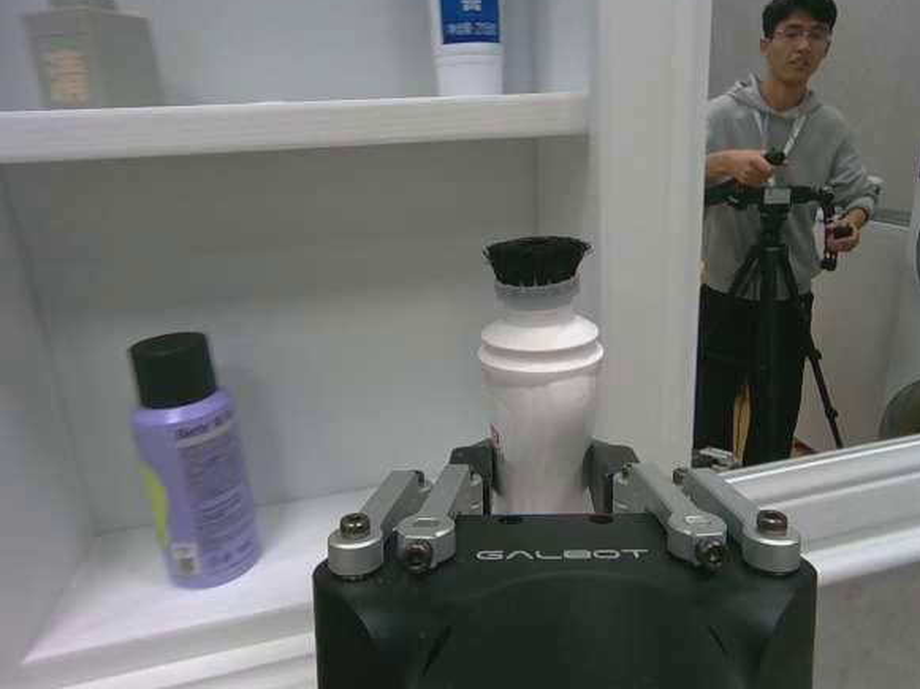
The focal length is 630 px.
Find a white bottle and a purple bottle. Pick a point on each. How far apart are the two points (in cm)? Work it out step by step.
White bottle: at (539, 382), depth ≈ 19.0 cm
Purple bottle: at (193, 460), depth ≈ 28.5 cm
Gap in the image plane ≈ 16.0 cm
Depth gap = 28.5 - 19.0 = 9.5 cm
Straight-line distance = √(gap in the image plane² + depth gap²) = √(16.0² + 9.5²) = 18.6 cm
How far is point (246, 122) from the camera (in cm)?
23.0
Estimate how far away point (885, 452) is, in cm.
34.6
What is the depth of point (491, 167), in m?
0.349
